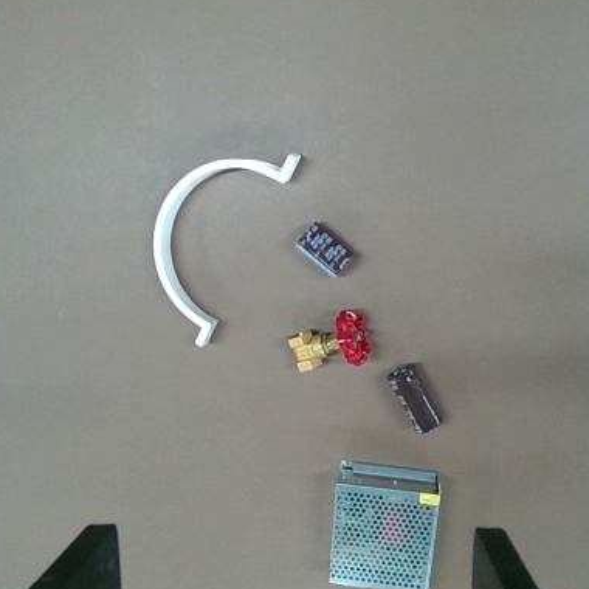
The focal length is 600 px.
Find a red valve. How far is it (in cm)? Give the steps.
Pixel: (354, 334)
Opposite edges: (354, 312), (354, 365)
Span in the image = 365 − 312 = 53 px
Real span ≈ 4.8 cm
Depth = focal length × real span ÷ span in the image = 600 × 4.8 ÷ 53 = 54.3 cm
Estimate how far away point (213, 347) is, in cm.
59.6
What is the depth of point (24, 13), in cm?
54.8
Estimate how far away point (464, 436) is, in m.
0.586
